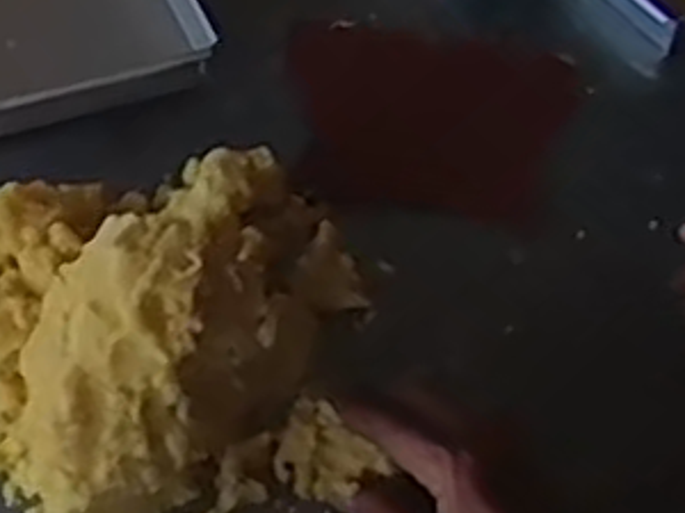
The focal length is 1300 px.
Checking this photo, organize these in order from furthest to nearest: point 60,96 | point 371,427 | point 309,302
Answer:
1. point 60,96
2. point 309,302
3. point 371,427

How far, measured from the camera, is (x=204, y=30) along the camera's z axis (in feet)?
2.451

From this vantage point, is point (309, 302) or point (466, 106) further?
point (466, 106)

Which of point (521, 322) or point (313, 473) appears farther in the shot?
point (521, 322)

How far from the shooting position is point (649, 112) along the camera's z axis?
2.593 feet

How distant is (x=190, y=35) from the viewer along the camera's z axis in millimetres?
760

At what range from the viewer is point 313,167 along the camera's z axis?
28.48 inches

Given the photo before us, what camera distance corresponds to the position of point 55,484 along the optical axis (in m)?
0.577

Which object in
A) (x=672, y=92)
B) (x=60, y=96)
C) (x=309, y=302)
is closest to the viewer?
(x=309, y=302)

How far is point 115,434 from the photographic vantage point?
0.567 m

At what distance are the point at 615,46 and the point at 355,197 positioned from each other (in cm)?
21.0

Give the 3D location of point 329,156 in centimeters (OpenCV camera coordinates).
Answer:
(-0.7, -5.7, 73.3)

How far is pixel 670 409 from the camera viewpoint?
68.4 cm

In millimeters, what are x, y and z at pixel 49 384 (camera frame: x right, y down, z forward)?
(-127, 55, 562)

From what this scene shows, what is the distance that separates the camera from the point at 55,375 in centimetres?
55.9

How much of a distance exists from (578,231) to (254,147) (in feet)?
0.605

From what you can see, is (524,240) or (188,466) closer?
(188,466)

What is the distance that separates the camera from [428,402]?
61.5 cm

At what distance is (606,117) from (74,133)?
311mm

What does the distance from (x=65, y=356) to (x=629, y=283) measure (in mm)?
305

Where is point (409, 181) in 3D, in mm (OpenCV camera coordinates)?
(38, -43, 746)

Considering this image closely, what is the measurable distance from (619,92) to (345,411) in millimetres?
316

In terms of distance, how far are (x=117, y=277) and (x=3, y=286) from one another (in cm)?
12.0
